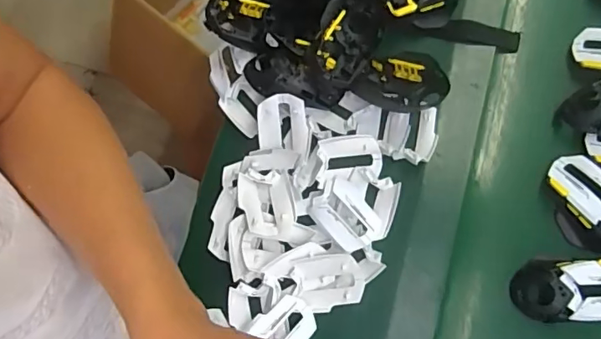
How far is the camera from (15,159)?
0.338 meters

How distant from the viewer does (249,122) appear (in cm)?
64.3

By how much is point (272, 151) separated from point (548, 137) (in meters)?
0.327

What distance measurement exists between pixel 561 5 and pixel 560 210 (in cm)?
26.9

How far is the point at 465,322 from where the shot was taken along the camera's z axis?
22.41 inches

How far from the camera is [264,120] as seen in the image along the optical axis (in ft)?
2.015

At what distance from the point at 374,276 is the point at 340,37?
0.934 ft

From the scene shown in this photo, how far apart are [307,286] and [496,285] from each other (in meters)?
0.210

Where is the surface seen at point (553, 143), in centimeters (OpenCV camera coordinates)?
(29.8, -3.0, 61.5)

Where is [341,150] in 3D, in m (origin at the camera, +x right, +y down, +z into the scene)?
(0.047, -0.022, 0.604)

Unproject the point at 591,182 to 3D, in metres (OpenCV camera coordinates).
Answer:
(0.324, 0.014, 0.580)

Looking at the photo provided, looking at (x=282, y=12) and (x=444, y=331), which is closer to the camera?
(x=444, y=331)

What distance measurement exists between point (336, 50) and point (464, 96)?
0.536 ft

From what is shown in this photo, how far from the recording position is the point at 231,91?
641 millimetres

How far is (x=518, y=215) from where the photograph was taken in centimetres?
59.6

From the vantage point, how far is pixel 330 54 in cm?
62.1

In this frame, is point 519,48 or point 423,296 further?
point 519,48

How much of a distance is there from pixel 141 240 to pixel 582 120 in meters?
0.514

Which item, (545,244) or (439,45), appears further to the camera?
(439,45)

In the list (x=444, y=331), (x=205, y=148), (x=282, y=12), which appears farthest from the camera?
(x=205, y=148)

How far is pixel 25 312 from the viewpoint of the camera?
0.304 meters

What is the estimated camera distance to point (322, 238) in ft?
1.920

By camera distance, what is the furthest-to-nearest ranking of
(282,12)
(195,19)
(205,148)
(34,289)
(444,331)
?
(195,19)
(205,148)
(282,12)
(444,331)
(34,289)
